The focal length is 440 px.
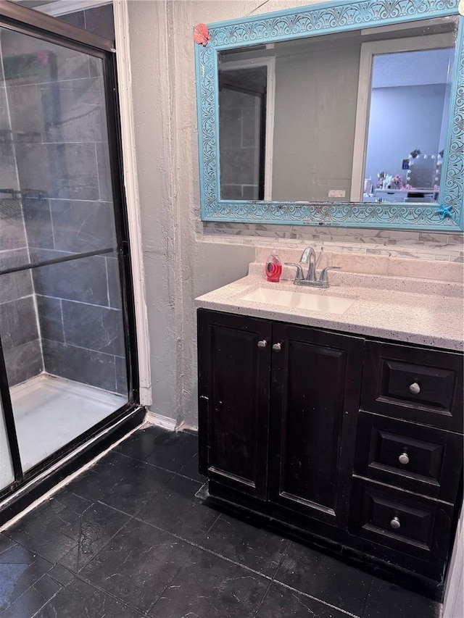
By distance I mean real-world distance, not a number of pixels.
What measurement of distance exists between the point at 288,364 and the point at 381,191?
2.43 ft

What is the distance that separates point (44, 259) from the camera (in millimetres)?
2488

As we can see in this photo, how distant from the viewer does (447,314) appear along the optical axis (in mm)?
1433

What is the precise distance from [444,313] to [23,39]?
2.26m

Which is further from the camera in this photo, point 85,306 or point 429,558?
point 85,306

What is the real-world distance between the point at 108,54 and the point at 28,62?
21.3 inches

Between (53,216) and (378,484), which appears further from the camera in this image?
(53,216)

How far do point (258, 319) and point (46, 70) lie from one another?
70.1 inches

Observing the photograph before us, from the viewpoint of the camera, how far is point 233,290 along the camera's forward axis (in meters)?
1.74

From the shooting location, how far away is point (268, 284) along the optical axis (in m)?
1.85

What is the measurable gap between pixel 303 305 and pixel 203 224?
65cm

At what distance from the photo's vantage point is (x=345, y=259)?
5.78 ft

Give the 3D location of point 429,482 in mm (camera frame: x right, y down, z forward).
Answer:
(609, 536, 1342)

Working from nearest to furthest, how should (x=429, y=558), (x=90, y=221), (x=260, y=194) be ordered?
(x=429, y=558) < (x=260, y=194) < (x=90, y=221)

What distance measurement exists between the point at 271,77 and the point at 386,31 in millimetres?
449

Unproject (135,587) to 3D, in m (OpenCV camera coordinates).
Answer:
(-0.32, 0.93, 1.45)

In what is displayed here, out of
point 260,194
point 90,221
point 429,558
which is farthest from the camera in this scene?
point 90,221

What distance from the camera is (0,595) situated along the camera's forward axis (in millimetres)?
1427

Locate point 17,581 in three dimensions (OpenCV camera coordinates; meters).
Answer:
(-0.73, 0.92, 1.48)

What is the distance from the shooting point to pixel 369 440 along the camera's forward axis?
1.41 meters

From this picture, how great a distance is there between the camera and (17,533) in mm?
1672

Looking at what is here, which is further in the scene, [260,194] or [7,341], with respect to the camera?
[7,341]

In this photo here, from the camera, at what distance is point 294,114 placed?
5.72ft
